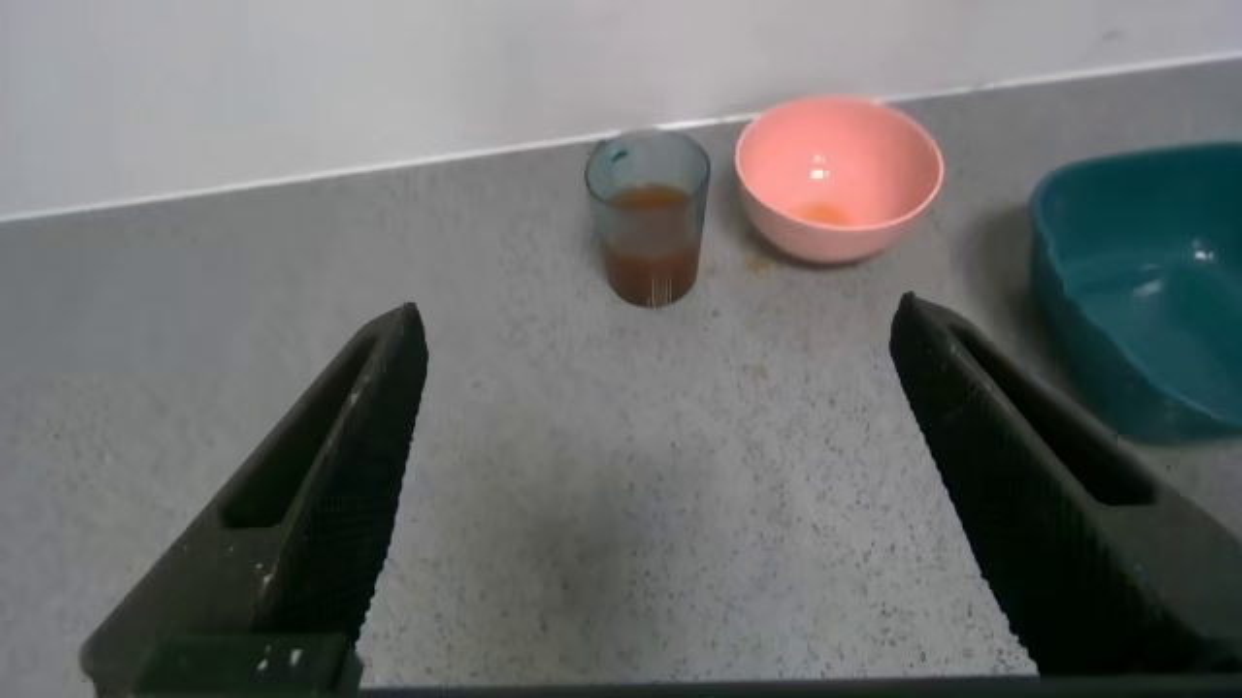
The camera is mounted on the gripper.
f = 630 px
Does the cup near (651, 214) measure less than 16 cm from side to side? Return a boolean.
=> True
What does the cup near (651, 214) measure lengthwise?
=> 12.7 cm.
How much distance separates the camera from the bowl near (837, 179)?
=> 52.2 cm.
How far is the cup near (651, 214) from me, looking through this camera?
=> 39.4 cm.
